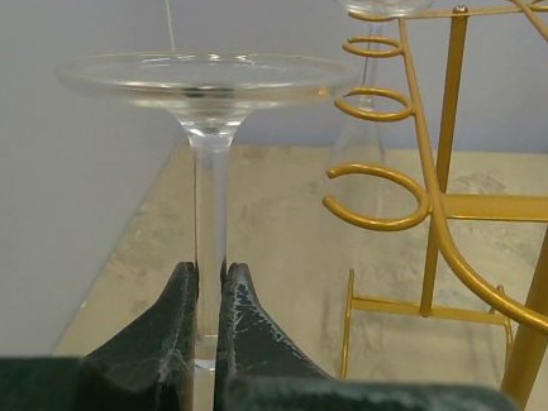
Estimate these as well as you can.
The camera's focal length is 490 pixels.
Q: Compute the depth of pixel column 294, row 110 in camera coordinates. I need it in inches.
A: 35.1
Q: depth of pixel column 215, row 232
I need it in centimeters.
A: 12.8
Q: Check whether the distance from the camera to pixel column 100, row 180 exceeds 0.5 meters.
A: yes
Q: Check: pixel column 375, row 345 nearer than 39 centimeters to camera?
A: no
